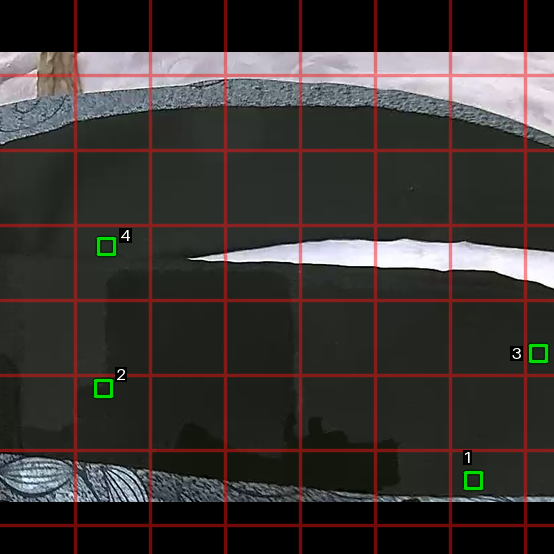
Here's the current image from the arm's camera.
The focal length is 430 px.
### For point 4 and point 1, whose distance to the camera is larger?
Point 4

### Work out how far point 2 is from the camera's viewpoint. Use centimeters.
Approximately 21.1 cm

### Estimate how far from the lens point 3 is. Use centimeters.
Approximately 20.0 cm

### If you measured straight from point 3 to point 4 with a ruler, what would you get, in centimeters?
Approximately 26.8 cm

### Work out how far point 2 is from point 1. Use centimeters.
Approximately 19.9 cm

